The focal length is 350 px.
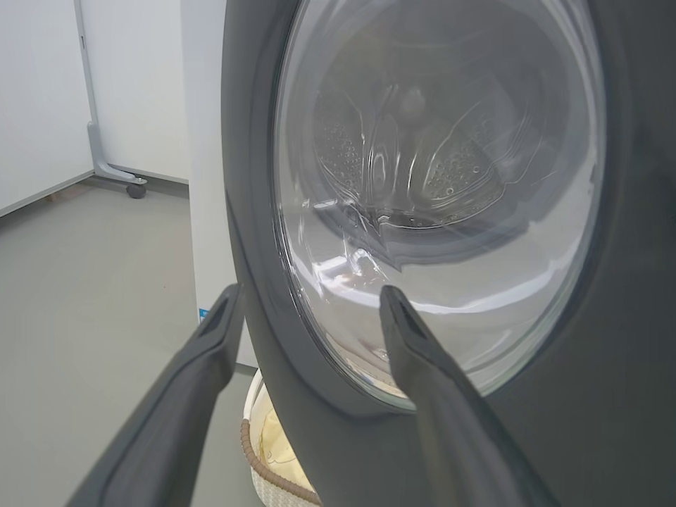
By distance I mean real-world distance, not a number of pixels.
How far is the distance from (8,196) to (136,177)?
42.3cm

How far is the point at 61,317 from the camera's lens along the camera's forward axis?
0.68 m

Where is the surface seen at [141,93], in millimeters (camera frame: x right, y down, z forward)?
(-645, -530, 1094)

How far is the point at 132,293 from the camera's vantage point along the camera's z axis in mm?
786

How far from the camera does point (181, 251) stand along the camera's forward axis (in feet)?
3.19

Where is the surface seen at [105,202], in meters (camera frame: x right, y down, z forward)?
(-0.815, -0.181, 1.145)

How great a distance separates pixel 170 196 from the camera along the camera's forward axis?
49.94 inches

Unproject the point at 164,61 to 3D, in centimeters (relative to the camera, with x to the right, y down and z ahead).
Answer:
(-53.9, -59.9, 104.2)

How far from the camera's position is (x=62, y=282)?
2.527 ft

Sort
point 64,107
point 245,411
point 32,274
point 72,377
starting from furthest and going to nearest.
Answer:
point 64,107, point 32,274, point 72,377, point 245,411

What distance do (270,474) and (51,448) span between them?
379 mm

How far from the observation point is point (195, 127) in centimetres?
42.7

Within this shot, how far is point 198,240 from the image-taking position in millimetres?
510

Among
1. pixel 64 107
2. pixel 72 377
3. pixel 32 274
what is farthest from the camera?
pixel 64 107

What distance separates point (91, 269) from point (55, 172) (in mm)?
430

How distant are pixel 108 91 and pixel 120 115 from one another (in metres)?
0.08

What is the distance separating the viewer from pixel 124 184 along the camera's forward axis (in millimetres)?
1228

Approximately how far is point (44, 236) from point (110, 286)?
0.34 metres

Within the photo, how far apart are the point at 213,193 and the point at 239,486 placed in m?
0.43

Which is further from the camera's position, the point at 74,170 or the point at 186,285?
the point at 74,170

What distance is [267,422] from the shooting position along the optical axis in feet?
1.65

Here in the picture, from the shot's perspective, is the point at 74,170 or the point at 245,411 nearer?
the point at 245,411

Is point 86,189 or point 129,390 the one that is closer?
point 129,390
